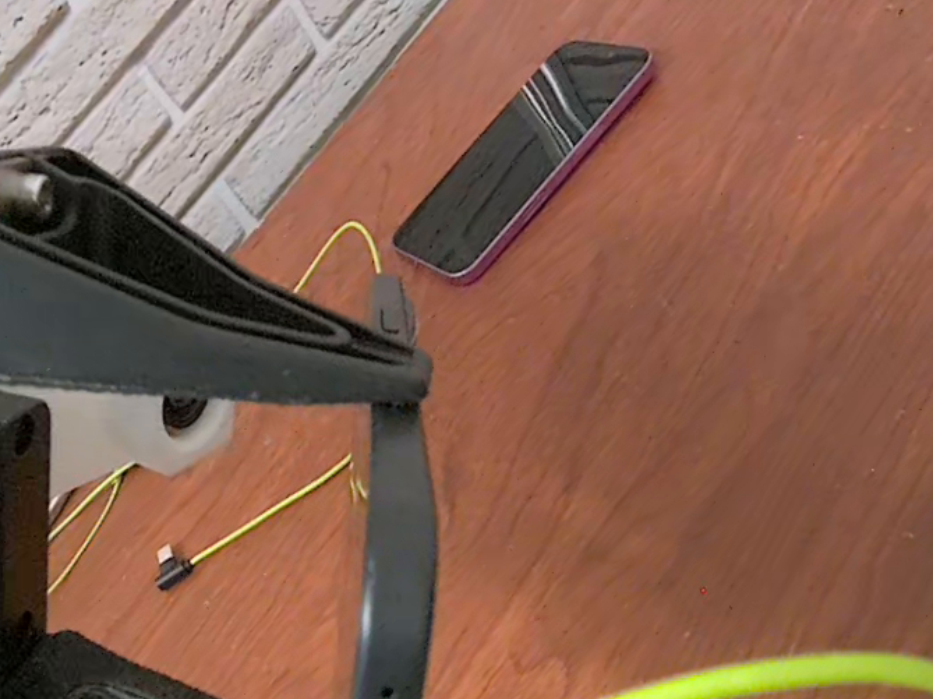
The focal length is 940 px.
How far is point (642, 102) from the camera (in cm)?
44.9
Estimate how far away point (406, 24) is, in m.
0.70
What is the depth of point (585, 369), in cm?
37.6
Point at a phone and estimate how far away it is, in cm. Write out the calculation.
Position in the image: (492, 193)
Edge pixels: (427, 265), (620, 46)
Size in pixels = sqrt((620 - 427)^2 + (265 - 46)^2) = 292 px
Real size ≈ 14.2 cm
Depth = focal length * real size / size in pixels = 940 * 14.2 / 292 = 45.7 cm
